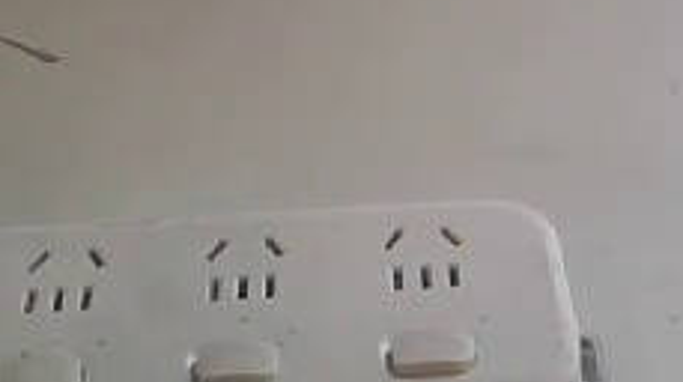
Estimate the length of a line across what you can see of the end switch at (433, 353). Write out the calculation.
Real size ≈ 1.8 cm
Endpoints: (386, 353), (475, 353)
Size in pixels = 475 - 386 = 89 px
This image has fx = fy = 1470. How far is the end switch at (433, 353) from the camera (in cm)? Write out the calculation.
Depth = focal length * real size / size in pixels = 1470 * 1.8 / 89 = 29.7 cm
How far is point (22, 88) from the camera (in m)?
0.427
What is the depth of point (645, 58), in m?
0.418
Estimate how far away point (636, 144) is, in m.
0.385
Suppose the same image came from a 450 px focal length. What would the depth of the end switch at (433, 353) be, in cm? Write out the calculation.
Depth = focal length * real size / size in pixels = 450 * 1.8 / 89 = 9.1 cm
